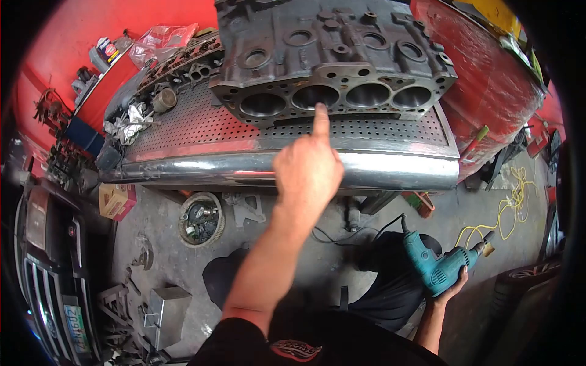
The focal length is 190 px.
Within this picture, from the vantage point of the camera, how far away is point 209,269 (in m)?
0.432

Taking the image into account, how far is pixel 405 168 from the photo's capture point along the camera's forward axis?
0.942ft

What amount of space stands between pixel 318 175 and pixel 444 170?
0.273 metres

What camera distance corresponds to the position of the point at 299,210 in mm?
225

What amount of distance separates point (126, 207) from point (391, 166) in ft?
5.622

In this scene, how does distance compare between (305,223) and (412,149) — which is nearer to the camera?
(305,223)

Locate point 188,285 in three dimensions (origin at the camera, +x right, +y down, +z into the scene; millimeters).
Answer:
(-563, 552, 871)

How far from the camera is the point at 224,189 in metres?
0.760

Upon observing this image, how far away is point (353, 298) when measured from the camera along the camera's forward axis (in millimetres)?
751

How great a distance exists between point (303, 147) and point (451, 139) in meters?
0.326

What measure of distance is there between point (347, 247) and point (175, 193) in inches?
36.58

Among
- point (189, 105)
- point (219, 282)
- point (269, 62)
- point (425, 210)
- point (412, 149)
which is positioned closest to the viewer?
point (269, 62)

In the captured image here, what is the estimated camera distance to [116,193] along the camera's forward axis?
986mm

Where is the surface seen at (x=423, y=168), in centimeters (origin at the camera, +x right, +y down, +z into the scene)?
(25.4, -3.8, 27.9)

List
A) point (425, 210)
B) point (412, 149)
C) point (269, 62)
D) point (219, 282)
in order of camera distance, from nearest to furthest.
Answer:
point (269, 62) < point (412, 149) < point (219, 282) < point (425, 210)

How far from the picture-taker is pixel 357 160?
30.3cm

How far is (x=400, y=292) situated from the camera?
0.371 metres

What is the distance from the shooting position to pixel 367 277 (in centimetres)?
73.5

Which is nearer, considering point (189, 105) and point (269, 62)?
point (269, 62)

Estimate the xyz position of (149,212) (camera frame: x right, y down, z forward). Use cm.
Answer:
(-101.1, 17.3, 111.3)

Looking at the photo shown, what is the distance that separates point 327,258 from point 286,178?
27.44 inches

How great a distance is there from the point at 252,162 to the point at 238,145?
0.044 metres

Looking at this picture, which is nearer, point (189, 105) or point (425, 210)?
point (189, 105)
